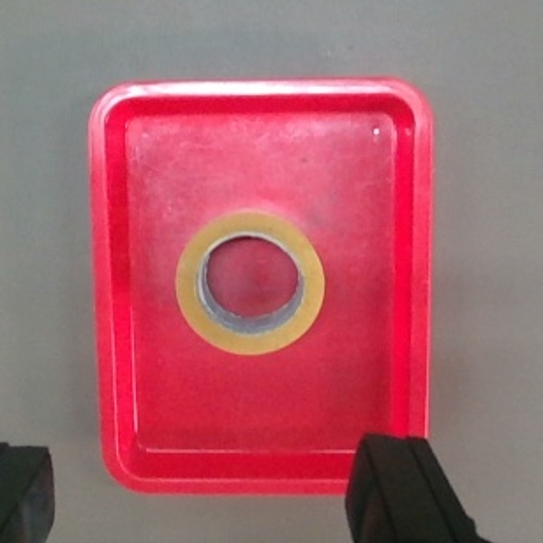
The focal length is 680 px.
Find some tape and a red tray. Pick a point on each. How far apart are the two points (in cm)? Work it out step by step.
Tape: pixel (242, 335), depth ≈ 52.5 cm
Red tray: pixel (247, 198), depth ≈ 56.0 cm
Offset across the image ≈ 10.8 cm
Depth offset = 56.0 - 52.5 = 3.5 cm
Straight-line distance = √(offset across the image² + depth offset²) = √(10.8² + 3.5²) = 11.4 cm
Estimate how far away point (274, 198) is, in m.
0.559
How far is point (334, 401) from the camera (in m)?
0.575
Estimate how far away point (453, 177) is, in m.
0.550
